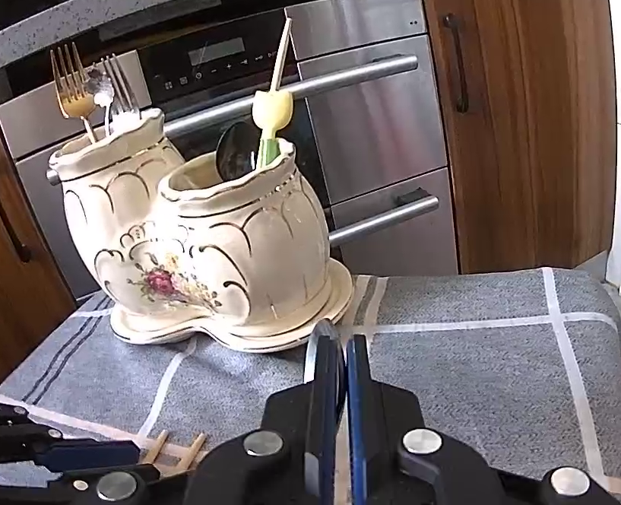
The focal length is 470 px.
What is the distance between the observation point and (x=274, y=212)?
0.797ft

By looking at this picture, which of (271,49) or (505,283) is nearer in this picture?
(505,283)

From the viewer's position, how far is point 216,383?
0.901 feet

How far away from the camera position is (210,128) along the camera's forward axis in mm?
558

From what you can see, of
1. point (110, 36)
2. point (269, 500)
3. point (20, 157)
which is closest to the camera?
point (269, 500)

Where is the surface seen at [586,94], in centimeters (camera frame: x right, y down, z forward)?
(51.7, -29.6, 73.5)

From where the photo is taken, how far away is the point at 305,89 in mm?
544

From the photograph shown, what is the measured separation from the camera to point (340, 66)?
58.9cm

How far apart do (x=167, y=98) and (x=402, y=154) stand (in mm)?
341

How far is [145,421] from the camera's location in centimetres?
26.2

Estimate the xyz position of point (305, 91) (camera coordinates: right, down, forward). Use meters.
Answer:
(-0.008, -0.195, 0.546)

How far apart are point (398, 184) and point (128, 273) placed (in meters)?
0.492

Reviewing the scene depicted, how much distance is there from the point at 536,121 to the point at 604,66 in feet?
0.725

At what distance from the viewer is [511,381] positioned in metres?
0.221

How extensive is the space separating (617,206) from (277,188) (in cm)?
92.6

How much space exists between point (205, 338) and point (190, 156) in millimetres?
325

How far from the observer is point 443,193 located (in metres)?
0.718

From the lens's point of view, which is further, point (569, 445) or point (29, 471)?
point (29, 471)

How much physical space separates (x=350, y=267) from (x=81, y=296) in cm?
39.9

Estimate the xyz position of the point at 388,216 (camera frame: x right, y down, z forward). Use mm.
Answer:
(111, -51, 658)

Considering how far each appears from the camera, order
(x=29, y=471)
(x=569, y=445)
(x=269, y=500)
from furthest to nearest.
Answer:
1. (x=29, y=471)
2. (x=569, y=445)
3. (x=269, y=500)

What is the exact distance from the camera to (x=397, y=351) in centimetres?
26.3

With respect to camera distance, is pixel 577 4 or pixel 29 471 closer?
pixel 29 471
